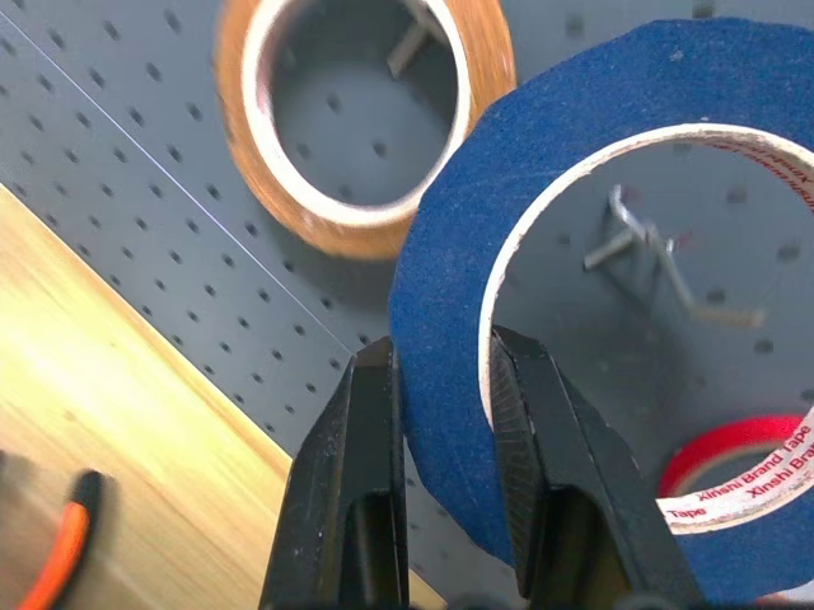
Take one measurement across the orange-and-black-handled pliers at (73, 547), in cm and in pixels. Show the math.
Physical size ~ 1.4 cm
Edge pixels: (57, 540), (86, 553)
Apparent size = sqrt((86 - 57)**2 + (553 - 540)**2) = 32 px
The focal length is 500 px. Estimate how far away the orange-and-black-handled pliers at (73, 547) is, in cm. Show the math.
Depth = focal length * physical size / apparent size = 500 * 1.4 / 32 = 21.9 cm
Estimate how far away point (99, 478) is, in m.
0.234
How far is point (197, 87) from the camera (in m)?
0.200
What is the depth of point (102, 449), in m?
0.245
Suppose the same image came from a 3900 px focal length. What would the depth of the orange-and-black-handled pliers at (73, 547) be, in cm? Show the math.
Depth = focal length * physical size / apparent size = 3900 * 1.4 / 32 = 170.6 cm
